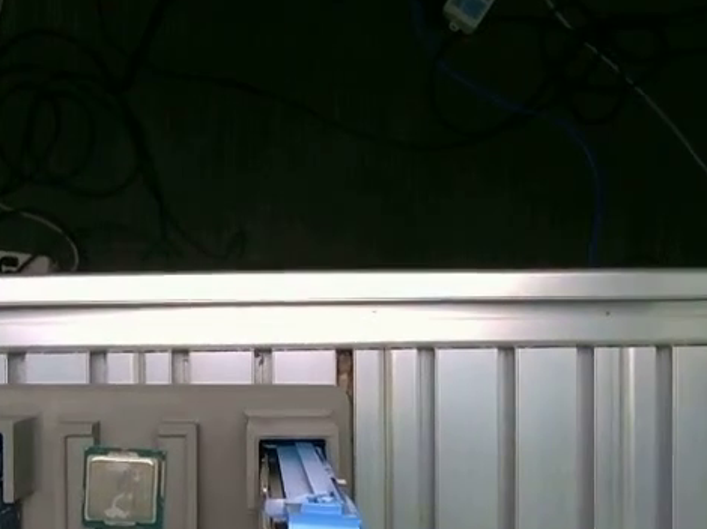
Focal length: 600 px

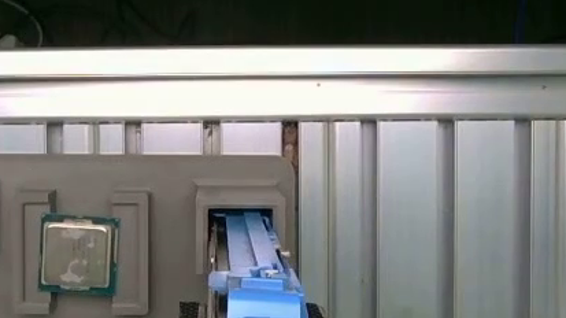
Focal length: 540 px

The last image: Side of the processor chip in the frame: left.
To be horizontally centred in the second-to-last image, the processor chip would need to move right.
